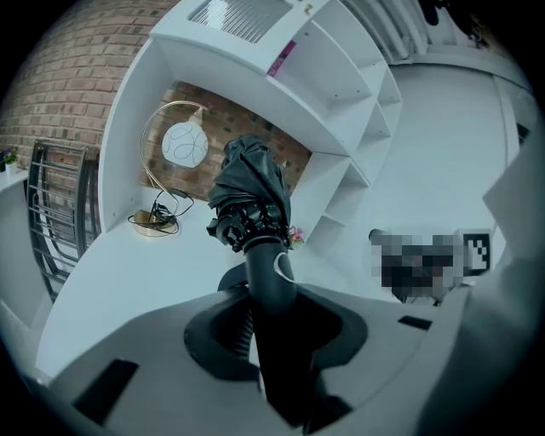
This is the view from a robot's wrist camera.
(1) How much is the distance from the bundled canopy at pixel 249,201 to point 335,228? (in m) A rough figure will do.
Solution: 0.73 m.
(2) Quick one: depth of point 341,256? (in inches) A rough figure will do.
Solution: 32 in.
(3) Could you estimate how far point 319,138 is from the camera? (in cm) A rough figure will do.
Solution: 43 cm.
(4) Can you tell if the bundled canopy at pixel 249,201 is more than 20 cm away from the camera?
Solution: Nope.
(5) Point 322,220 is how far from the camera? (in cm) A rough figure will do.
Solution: 80 cm.
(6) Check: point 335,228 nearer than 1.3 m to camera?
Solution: Yep.
